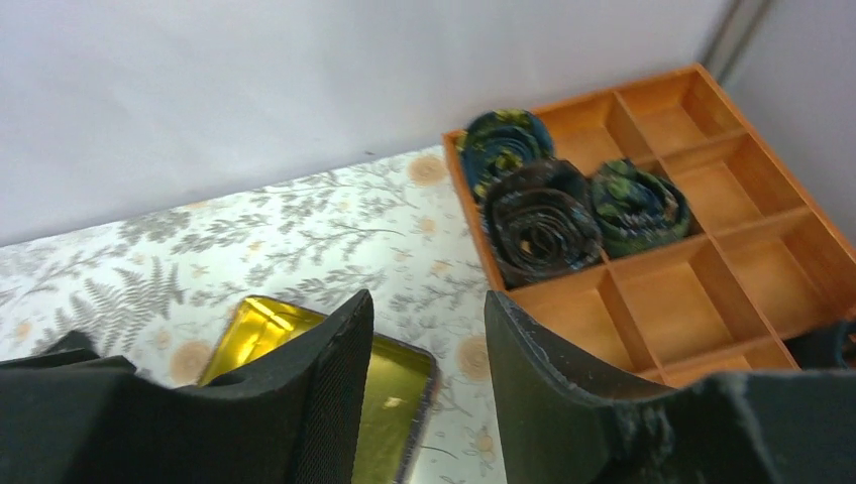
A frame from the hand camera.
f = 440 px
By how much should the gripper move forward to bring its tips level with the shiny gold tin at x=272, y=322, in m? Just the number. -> 0.102
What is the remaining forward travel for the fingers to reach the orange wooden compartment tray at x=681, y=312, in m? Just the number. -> 0.107
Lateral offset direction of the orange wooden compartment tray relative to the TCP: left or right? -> right
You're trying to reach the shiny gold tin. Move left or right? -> left
